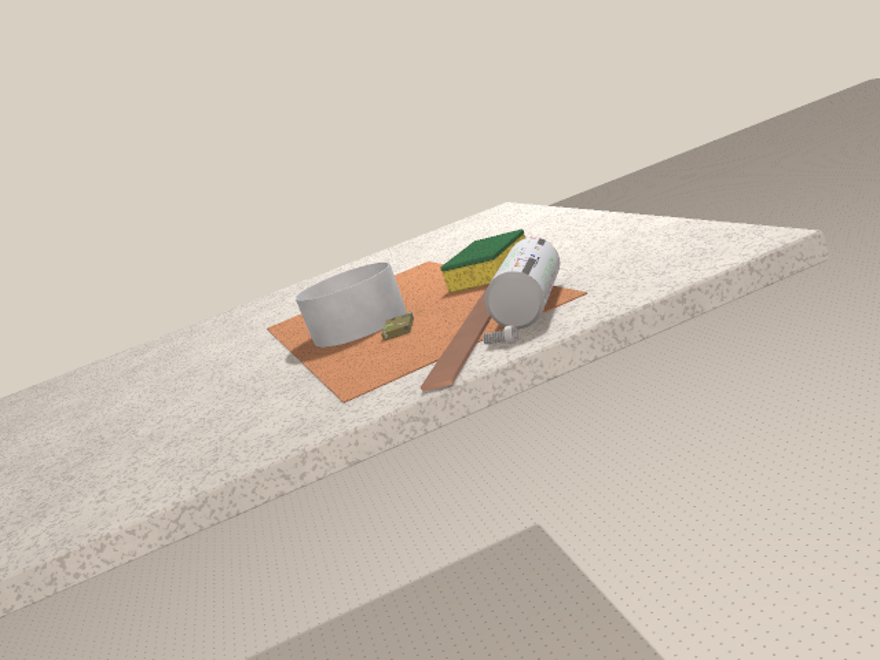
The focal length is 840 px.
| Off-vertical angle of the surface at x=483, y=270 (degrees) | 1 |
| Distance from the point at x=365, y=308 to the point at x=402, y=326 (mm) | 64 |
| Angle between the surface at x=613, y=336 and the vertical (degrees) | 0 |
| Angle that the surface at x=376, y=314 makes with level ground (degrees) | 89 |
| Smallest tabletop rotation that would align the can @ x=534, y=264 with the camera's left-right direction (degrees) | 76 |
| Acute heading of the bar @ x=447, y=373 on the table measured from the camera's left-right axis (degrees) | 75 |
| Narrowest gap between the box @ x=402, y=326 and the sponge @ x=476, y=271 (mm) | 76 |
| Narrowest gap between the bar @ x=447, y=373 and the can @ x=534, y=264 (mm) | 20 |
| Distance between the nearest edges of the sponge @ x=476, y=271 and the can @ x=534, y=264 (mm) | 72 |
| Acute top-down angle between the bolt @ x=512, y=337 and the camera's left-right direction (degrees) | 25 |
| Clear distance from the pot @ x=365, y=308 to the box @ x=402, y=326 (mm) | 5 |
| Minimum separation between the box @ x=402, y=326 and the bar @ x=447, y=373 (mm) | 67 |
